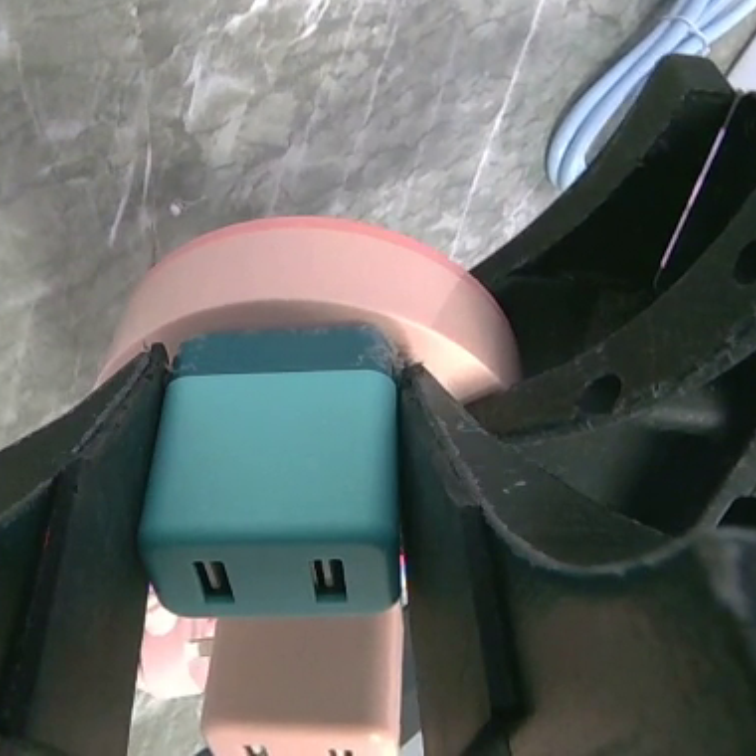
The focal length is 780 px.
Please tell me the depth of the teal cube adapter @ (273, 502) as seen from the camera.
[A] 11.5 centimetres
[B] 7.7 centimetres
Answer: [A] 11.5 centimetres
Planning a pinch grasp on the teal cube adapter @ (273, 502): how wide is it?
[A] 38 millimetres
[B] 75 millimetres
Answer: [A] 38 millimetres
